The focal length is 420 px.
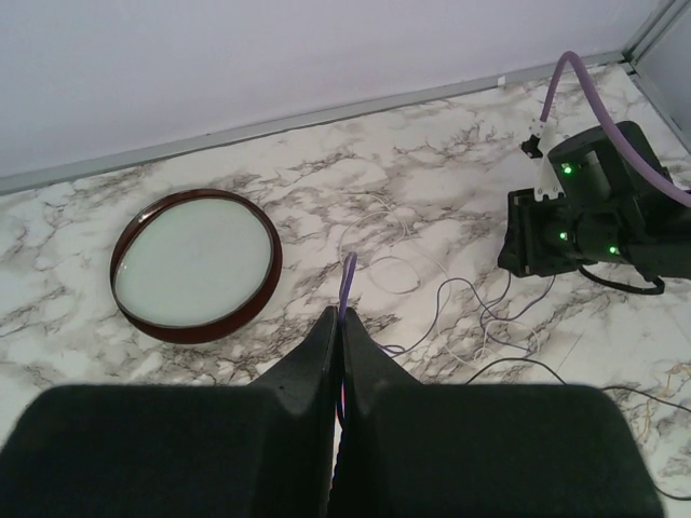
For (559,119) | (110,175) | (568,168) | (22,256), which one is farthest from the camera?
(559,119)

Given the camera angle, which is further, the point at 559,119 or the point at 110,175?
the point at 559,119

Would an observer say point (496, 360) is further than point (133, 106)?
No

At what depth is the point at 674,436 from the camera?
49.9 cm

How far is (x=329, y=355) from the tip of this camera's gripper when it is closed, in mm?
50

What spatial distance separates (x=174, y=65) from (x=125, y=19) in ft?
0.243

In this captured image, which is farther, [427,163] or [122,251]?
[427,163]

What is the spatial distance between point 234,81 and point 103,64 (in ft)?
0.520

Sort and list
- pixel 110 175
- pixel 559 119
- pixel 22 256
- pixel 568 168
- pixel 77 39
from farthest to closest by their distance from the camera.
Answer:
pixel 559 119 → pixel 110 175 → pixel 22 256 → pixel 77 39 → pixel 568 168

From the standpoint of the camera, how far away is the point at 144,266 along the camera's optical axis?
19.98 inches

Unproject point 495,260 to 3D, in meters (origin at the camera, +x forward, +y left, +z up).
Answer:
(0.575, -0.204, 0.000)

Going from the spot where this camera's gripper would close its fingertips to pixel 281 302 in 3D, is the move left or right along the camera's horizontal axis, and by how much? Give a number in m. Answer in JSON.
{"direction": "left", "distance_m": 0.074}

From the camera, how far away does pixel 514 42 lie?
0.687 meters

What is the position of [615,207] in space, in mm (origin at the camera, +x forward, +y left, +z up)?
(344, -222, 43)

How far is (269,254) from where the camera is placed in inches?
20.84

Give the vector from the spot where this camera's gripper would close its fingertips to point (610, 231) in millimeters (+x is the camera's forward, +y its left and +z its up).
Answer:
(209, -234, 43)

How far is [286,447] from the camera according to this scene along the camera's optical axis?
1.77 inches

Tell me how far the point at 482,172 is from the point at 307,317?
0.342 meters

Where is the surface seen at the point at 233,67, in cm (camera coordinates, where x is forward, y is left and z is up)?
(55.8, 14.8, 25.6)

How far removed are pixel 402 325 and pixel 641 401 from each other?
30.8 cm

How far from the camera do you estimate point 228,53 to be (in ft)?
1.757

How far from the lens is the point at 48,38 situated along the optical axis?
451mm

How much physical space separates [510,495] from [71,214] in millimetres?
650

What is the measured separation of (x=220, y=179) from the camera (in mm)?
594

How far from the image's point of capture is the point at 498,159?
2.121 feet

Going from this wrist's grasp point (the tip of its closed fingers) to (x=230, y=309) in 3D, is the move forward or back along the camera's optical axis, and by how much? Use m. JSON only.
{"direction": "forward", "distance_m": 0.348}

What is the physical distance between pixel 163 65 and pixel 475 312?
502 mm
